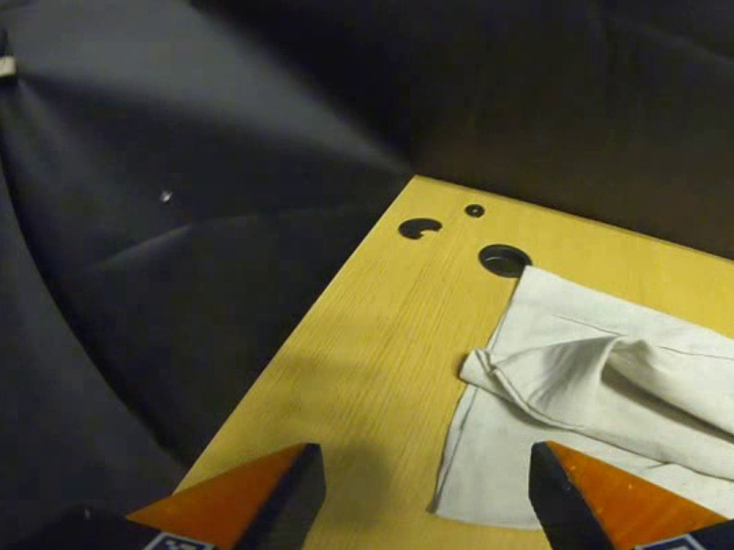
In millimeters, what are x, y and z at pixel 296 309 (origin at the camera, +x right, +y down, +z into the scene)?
(-103, 57, 620)

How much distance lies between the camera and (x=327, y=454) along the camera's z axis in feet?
0.840

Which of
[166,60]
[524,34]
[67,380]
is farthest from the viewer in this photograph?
[67,380]

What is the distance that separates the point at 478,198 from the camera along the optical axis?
51.5 centimetres

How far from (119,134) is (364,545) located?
1.580 feet

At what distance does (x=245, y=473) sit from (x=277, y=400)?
0.560ft

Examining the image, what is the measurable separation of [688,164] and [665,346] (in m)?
0.213

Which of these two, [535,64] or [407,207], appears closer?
[535,64]

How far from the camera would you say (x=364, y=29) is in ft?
1.182

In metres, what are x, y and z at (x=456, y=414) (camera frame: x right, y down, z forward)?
(0.057, 0.106, 0.272)

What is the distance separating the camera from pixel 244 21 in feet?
1.238

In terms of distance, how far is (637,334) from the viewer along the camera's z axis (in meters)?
0.333

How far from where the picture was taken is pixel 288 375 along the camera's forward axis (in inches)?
12.17

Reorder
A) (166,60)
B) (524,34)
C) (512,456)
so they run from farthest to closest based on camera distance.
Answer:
(166,60) > (524,34) > (512,456)

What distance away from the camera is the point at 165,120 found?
419 mm

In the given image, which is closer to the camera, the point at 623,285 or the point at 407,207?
the point at 623,285

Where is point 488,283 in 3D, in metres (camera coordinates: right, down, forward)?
(0.113, 0.010, 0.395)

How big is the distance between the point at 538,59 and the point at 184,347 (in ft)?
1.907

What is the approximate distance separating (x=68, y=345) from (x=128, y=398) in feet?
0.460

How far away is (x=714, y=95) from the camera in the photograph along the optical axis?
26.2cm

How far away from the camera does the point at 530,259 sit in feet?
1.393

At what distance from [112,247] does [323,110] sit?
316mm

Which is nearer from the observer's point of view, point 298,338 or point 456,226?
point 298,338
